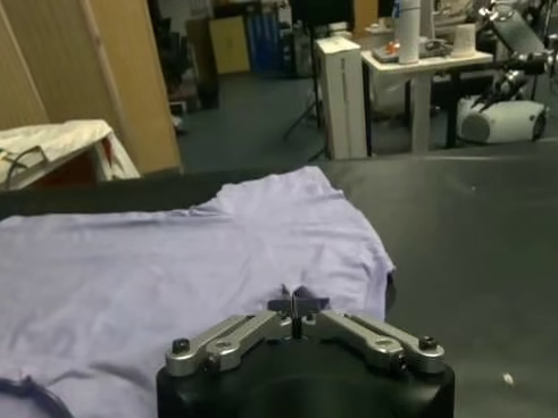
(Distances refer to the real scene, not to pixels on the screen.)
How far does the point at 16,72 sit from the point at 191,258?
2355 mm

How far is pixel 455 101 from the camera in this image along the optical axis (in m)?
2.149

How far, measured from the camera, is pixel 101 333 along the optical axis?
1.064 feet

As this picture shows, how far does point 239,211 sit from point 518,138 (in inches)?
104.04

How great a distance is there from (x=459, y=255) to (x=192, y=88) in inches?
214.91

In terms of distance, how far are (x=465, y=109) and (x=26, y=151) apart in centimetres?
257.7

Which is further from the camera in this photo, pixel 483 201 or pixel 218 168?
pixel 218 168

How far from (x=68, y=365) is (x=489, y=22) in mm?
2658

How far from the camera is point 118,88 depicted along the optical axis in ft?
7.174

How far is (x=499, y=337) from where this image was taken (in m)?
0.268

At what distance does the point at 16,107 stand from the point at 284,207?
7.753 feet

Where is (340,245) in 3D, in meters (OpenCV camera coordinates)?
(0.063, 0.038, 0.389)

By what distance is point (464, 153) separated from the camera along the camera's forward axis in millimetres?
561

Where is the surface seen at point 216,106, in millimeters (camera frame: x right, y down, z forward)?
(-856, -1402, 5126)

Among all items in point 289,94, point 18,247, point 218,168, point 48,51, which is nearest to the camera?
point 18,247

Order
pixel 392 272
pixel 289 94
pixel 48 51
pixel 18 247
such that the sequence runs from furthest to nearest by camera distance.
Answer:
pixel 289 94
pixel 48 51
pixel 18 247
pixel 392 272

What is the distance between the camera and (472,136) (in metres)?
2.576

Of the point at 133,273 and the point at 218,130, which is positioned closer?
the point at 133,273

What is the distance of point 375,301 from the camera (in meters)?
0.312

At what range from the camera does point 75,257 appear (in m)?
0.450

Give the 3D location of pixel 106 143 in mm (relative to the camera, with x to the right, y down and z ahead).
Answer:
(-594, -224, 1277)

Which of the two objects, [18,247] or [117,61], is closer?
[18,247]

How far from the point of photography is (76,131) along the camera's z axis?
44.66 inches
